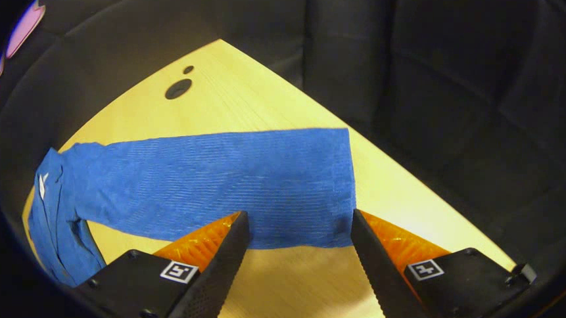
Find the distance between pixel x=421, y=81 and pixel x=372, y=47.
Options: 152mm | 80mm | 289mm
152mm

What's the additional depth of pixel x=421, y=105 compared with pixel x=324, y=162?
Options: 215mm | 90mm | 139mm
215mm

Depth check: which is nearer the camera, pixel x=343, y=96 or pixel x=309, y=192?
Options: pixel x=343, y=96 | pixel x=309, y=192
pixel x=309, y=192

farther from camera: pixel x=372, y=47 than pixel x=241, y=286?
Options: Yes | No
Yes

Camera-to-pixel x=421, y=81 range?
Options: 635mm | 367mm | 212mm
367mm

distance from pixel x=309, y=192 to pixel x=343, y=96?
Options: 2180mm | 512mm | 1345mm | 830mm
512mm

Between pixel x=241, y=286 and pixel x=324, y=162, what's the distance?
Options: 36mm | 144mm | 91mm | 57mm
144mm

